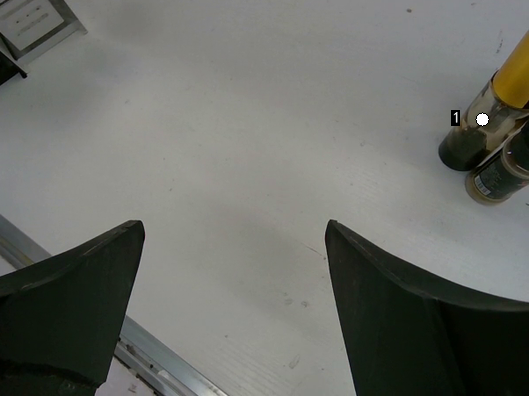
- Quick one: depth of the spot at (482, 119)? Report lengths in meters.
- 0.279 m, roughly.
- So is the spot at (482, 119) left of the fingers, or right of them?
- right
